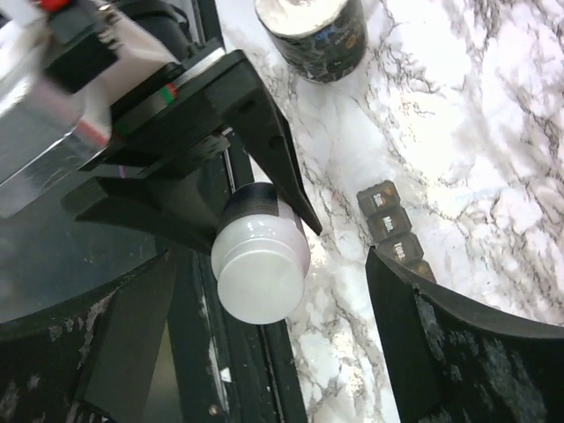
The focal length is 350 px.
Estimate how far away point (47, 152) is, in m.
0.087
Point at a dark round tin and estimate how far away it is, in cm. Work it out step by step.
Position in the image: (323, 56)
Edges: (283, 55), (366, 34)
Size in the image = √((366 − 283)² + (55 − 34)²) = 86 px
Real size ≈ 9.2 cm
Depth = focal length × real size ÷ size in the image = 350 × 9.2 ÷ 86 = 37.4 cm
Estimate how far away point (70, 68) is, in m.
0.082
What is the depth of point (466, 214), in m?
0.341
